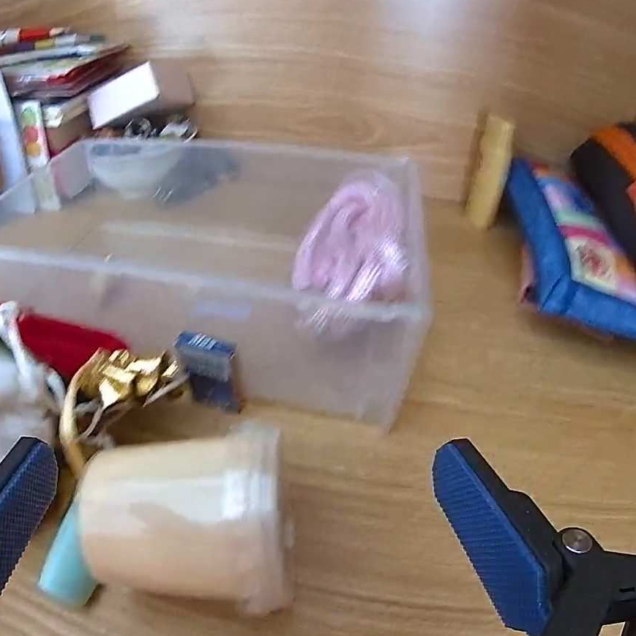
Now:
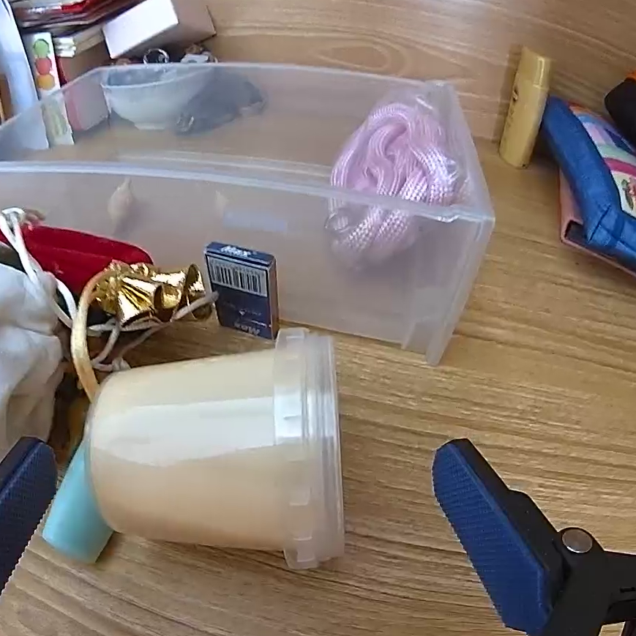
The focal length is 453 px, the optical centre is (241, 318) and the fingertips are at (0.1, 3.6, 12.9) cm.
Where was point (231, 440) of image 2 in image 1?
[193, 511]
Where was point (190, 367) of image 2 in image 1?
[162, 449]
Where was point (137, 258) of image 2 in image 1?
[117, 346]
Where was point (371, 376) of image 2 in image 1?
[323, 448]
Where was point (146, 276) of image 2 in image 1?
[124, 365]
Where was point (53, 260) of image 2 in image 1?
[43, 350]
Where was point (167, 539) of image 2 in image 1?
[143, 589]
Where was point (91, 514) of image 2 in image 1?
[80, 566]
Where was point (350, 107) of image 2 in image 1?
[319, 177]
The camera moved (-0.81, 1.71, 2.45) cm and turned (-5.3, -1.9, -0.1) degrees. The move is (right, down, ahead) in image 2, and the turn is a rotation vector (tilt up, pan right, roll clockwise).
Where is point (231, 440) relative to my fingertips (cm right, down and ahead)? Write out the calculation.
Match in image 1: (193, 511)
Lens distortion: too large to triangulate
Estimated depth ≈ 10.0 cm
Right of the camera = (x - centre x) · depth / focal length = (231 - 241) · 10.0 / 453 = -0.2 cm
Down from the camera = (y - centre y) · depth / focal length = (440 - 318) · 10.0 / 453 = 2.7 cm
From the fingertips = (right, down, depth) - fingertips = (-0.2, 2.7, 10.0) - (0.1, 3.6, 12.9) = (-0.3, -0.9, -2.9) cm
Is that point where the fingertips would close? maybe
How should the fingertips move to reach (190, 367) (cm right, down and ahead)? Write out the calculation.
Match in image 1: (162, 449)
Lens distortion: too large to triangulate
Estimated depth ≈ 12.1 cm
Right of the camera = (x - centre x) · depth / focal length = (190 - 241) · 12.1 / 453 = -1.4 cm
Down from the camera = (y - centre y) · depth / focal length = (367 - 318) · 12.1 / 453 = 1.3 cm
From the fingertips = (right, down, depth) - fingertips = (-1.4, 1.3, 12.1) - (0.1, 3.6, 12.9) = (-1.5, -2.3, -0.8) cm
Is that point where the fingertips would close? no
